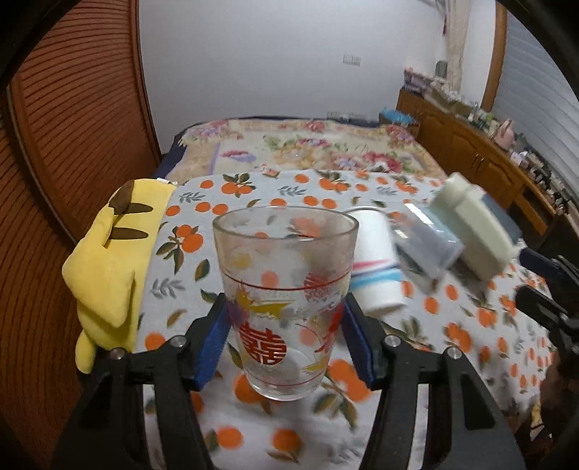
Relative to the camera, the yellow plush at (109, 260) sits at a depth of twenty-eight centimetres.
The camera's distance to the spot at pixel (259, 93) comes out to one hundred sixty-five centimetres.
The camera is separated from the spot at pixel (456, 133) by one hundred nineteen centimetres.
The camera sees the spot at pixel (319, 368) at a depth of ten centimetres.
In camera coordinates, the spot at pixel (413, 368) has a depth of six centimetres.
The depth of the spot at pixel (252, 307) is eight centimetres.
From the lens, the spot at pixel (425, 73) is about one hundred forty-nine centimetres away.
The spot at pixel (382, 263) has a depth from the camera of sixteen centimetres.
